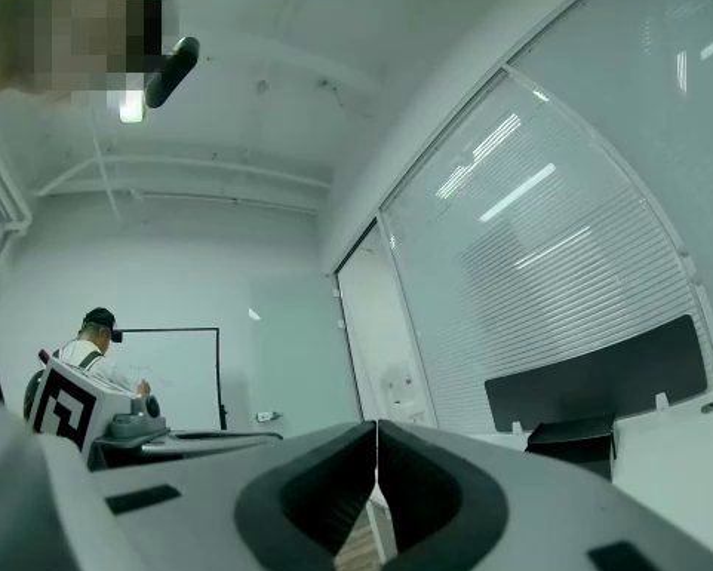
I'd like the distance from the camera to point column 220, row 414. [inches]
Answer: Roughly 50.0 in.
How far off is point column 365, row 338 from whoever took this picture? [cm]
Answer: 198.8 cm from the camera.
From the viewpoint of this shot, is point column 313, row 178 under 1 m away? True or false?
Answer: false
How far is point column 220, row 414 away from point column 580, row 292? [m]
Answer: They're about 2.050 m apart.
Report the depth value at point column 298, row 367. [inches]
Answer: It's roughly 75.1 in from the lens.
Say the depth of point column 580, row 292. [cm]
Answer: That's 56.1 cm.
